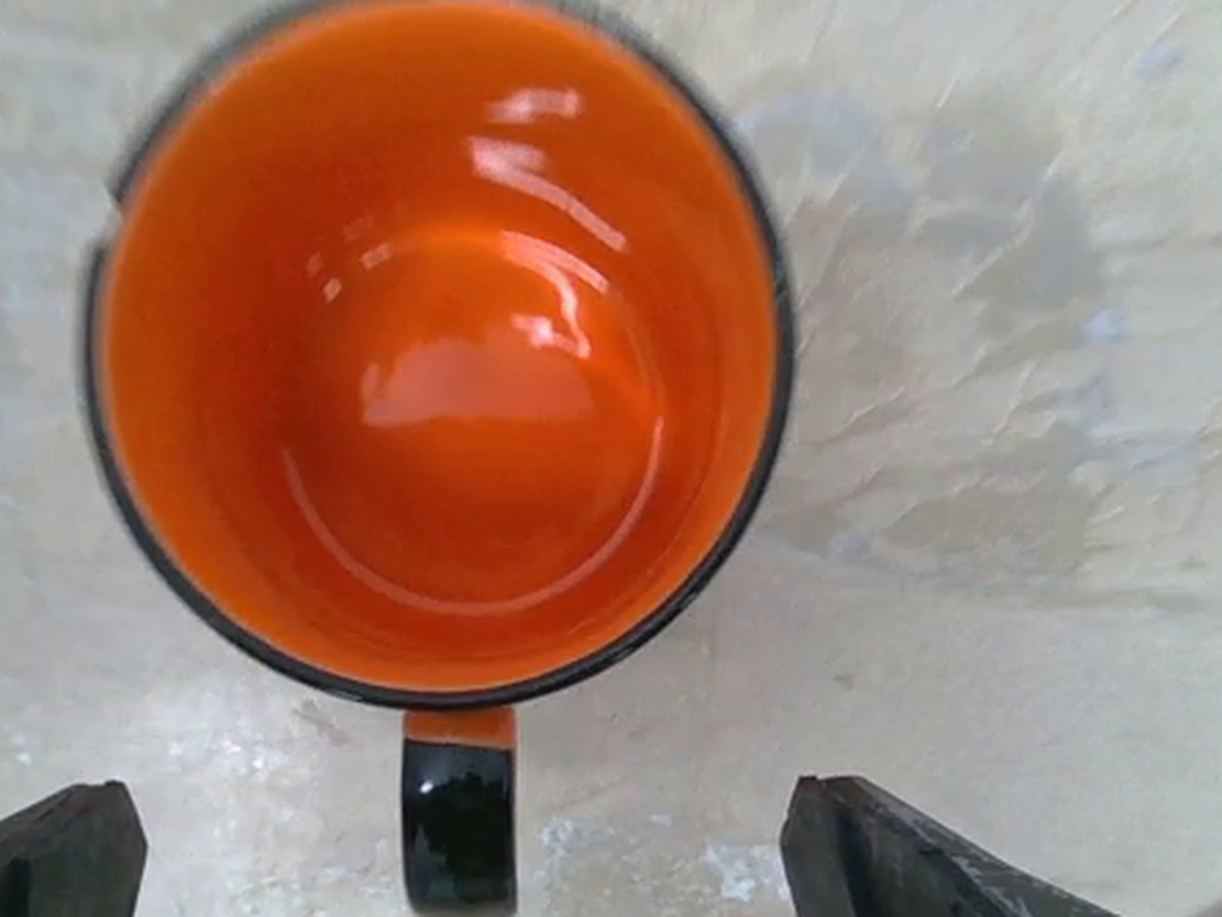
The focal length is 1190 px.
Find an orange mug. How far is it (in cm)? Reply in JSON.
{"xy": [441, 315], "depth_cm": 22.5}
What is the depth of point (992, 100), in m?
0.234
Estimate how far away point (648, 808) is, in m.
0.237
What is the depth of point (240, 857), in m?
0.238
